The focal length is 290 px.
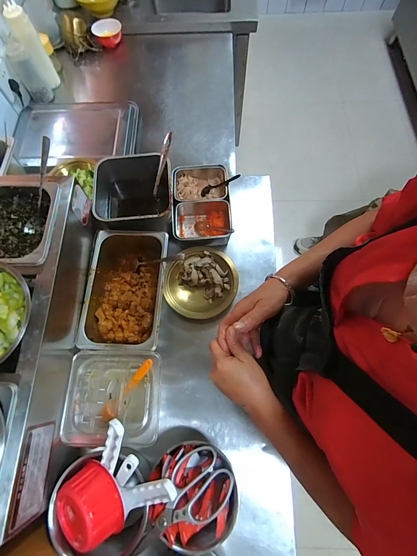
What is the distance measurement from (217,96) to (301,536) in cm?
175.0

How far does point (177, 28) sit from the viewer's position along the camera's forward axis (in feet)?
3.54

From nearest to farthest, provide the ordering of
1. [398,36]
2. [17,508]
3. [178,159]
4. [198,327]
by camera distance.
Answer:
[17,508] < [198,327] < [178,159] < [398,36]

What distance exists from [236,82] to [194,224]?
88.2cm

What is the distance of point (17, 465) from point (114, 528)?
18.3 centimetres

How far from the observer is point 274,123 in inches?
73.97

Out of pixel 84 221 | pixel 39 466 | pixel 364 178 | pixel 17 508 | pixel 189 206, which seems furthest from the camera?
pixel 364 178

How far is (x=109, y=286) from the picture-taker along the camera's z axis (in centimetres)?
66.2

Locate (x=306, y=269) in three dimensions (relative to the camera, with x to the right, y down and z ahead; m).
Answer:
(0.148, -0.013, 0.440)

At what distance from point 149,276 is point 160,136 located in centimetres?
50.0

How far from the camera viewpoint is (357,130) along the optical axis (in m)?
1.84

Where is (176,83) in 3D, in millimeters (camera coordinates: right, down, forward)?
(-111, -665, 977)

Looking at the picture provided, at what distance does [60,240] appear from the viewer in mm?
516

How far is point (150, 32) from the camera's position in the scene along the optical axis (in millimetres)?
1084

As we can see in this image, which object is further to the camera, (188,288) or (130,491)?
(188,288)

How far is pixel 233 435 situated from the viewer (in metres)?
0.59

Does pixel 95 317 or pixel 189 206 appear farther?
pixel 189 206

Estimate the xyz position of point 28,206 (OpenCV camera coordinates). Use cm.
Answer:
(-35.6, -14.1, 56.4)

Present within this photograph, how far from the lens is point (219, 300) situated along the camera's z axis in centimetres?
68.3

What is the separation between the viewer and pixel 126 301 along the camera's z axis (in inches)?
24.76

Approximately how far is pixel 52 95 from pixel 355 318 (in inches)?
45.79

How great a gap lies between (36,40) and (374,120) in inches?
73.55

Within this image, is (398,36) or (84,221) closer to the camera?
(84,221)
